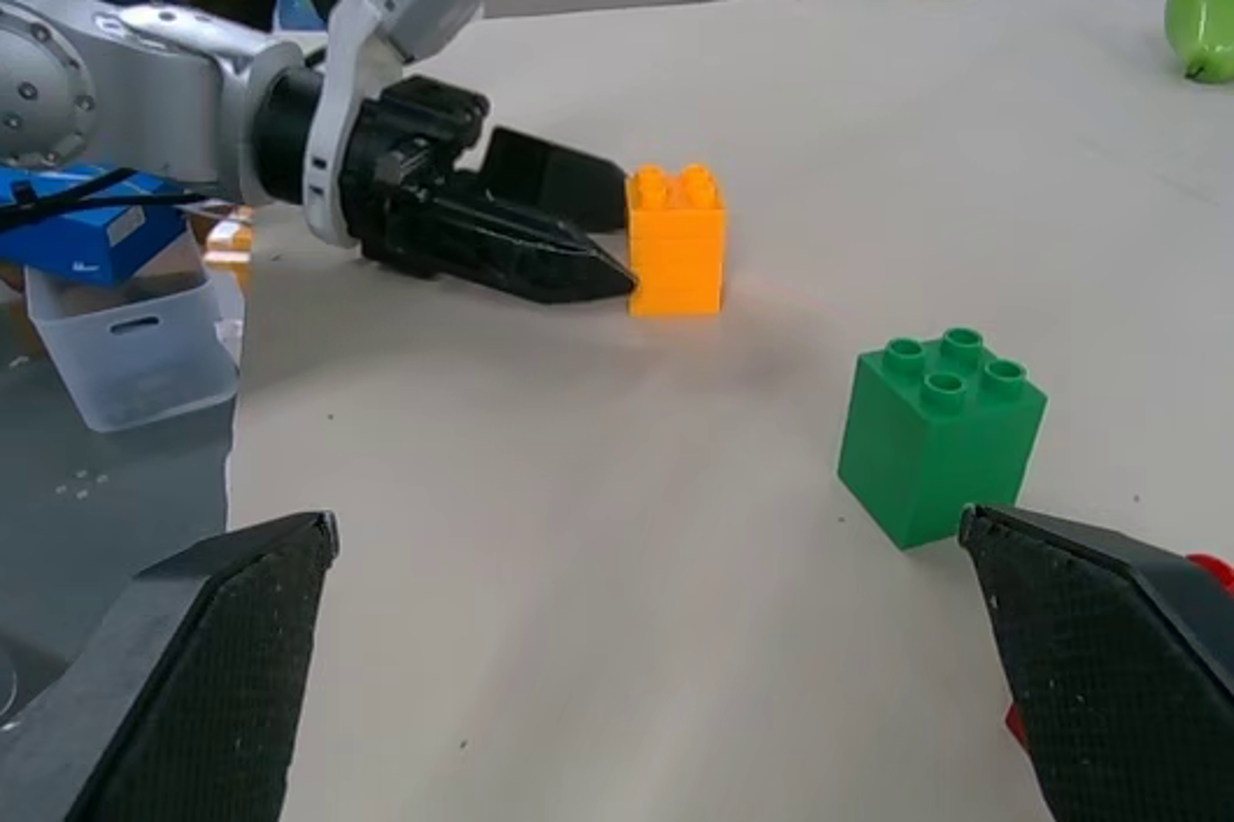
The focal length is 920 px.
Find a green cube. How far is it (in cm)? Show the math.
Location: (946, 413)
Opposite edges: (849, 422), (1030, 455)
Span in pixels = √((1030 − 849)² + (455 − 422)²) = 184 px
Physical span ≈ 4.2 cm
Depth = focal length × physical span ÷ span in pixels = 920 × 4.2 ÷ 184 = 21.0 cm
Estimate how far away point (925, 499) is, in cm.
21.3
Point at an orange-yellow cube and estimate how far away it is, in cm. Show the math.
Location: (678, 215)
Opposite edges: (677, 175), (677, 313)
Span in pixels = 313 − 175 = 138 px
Physical span ≈ 4.6 cm
Depth = focal length × physical span ÷ span in pixels = 920 × 4.6 ÷ 138 = 30.7 cm
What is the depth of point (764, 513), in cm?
23.6
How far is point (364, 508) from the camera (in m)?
0.24
